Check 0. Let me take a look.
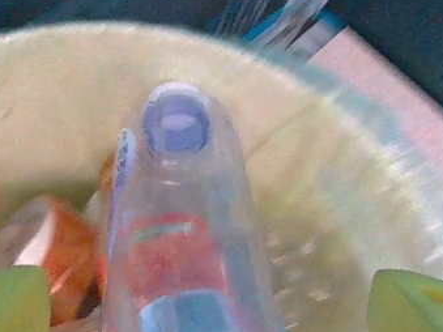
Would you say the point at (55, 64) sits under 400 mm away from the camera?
Yes
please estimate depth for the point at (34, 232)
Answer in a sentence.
The camera sees the point at (34, 232) at a depth of 270 mm.
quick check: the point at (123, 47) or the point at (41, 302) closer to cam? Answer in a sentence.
For the point at (123, 47) versus the point at (41, 302), closer to the camera is the point at (41, 302).
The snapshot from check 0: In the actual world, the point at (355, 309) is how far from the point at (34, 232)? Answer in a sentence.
The Euclidean distance from the point at (355, 309) to the point at (34, 232) measures 168 mm.
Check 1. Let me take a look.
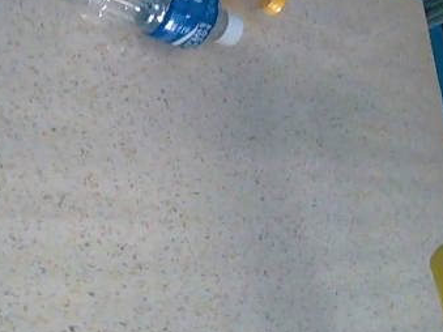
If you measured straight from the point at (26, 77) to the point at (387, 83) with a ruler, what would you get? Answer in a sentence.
The point at (26, 77) and the point at (387, 83) are 488 mm apart.
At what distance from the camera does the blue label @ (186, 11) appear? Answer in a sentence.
The distance between the lens and the blue label @ (186, 11) is 411 mm.
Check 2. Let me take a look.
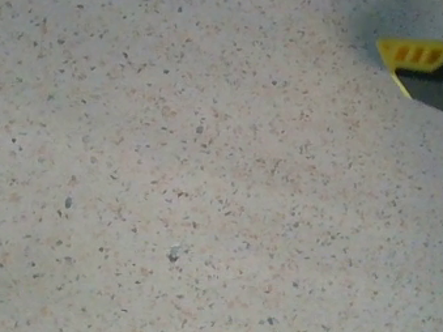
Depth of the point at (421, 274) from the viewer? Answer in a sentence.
Along the camera's viewing axis, the point at (421, 274) is 367 mm out.
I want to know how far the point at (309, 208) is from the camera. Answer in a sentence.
The point at (309, 208) lies at roughly 328 mm from the camera.
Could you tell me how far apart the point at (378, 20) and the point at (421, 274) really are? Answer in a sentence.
Measured point to point, the point at (378, 20) and the point at (421, 274) are 184 mm apart.
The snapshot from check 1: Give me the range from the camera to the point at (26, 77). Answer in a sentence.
From the lens, the point at (26, 77) is about 376 mm away.
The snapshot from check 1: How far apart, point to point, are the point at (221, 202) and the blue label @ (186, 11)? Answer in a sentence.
Between the point at (221, 202) and the blue label @ (186, 11), the distance is 173 mm.
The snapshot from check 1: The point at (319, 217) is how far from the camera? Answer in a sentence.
The photo places the point at (319, 217) at a depth of 547 mm.
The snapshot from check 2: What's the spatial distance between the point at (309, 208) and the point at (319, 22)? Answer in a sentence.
A string stretched from the point at (309, 208) to the point at (319, 22) would measure 127 mm.
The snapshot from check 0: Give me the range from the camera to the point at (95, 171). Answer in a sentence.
In camera coordinates, the point at (95, 171) has a depth of 309 mm.
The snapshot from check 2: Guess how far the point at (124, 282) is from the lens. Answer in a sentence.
The camera sees the point at (124, 282) at a depth of 270 mm.
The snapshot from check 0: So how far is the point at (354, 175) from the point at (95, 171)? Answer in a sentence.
The point at (354, 175) and the point at (95, 171) are 155 mm apart.
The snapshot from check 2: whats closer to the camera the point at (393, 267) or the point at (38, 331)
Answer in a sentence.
Depth-wise, of the point at (393, 267) and the point at (38, 331), the nearer is the point at (38, 331).
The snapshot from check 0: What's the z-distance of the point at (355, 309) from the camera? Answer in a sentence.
The point at (355, 309) is at a depth of 260 mm.
